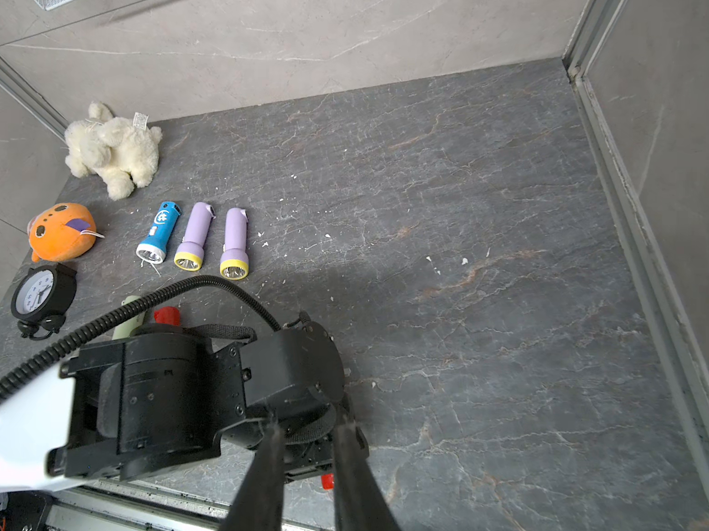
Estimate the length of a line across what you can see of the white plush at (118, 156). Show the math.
Actual size ≈ 21.3 cm
Edge pixels: (64, 134), (155, 171)
Apparent size = √((155 - 64)² + (171 - 134)²) = 98 px
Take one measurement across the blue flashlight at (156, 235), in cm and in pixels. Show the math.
Actual size ≈ 11.7 cm
Edge pixels: (147, 261), (170, 201)
Apparent size = √((170 - 147)² + (261 - 201)²) = 64 px
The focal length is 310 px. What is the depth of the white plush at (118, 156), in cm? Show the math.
Distance = focal length · actual size / apparent size = 310 · 21.3 / 98 = 67.4 cm
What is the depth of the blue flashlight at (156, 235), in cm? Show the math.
Distance = focal length · actual size / apparent size = 310 · 11.7 / 64 = 56.7 cm
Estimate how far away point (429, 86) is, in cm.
58.9
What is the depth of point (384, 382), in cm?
39.5
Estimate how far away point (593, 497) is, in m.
0.30
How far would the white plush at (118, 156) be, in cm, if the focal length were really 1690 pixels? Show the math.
Distance = focal length · actual size / apparent size = 1690 · 21.3 / 98 = 367.3 cm
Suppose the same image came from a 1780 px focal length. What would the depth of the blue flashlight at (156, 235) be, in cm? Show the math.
Distance = focal length · actual size / apparent size = 1780 · 11.7 / 64 = 325.4 cm
